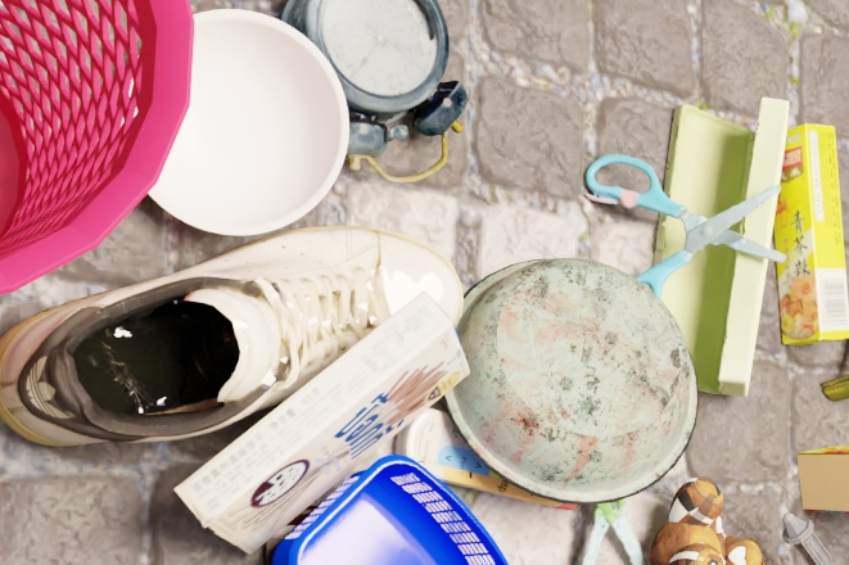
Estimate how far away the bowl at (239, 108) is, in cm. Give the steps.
Edges: (277, 18), (221, 236)
Real size ≈ 11.5 cm
Size in pixels = √((277 − 221)² + (236 − 18)²) = 225 px
Focal length ≈ 1180 px
Distance = focal length × real size / size in pixels = 1180 × 11.5 / 225 = 60.3 cm
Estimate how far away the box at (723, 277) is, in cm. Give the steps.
Edges: (763, 97), (723, 394)
Real size ≈ 19.5 cm
Size in pixels = √((763 − 723)² + (394 − 97)²) = 300 px
Distance = focal length × real size / size in pixels = 1180 × 19.5 / 300 = 76.7 cm
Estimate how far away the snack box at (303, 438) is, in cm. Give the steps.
Edges: (200, 525), (455, 325)
Real size ≈ 16.1 cm
Size in pixels = √((455 − 200)² + (525 − 325)²) = 324 px
Distance = focal length × real size / size in pixels = 1180 × 16.1 / 324 = 58.6 cm
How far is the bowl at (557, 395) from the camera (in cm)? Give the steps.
Edges: (446, 395), (698, 395)
Real size ≈ 14.4 cm
Size in pixels = 698 − 446 = 252 px
Distance = focal length × real size / size in pixels = 1180 × 14.4 / 252 = 67.4 cm
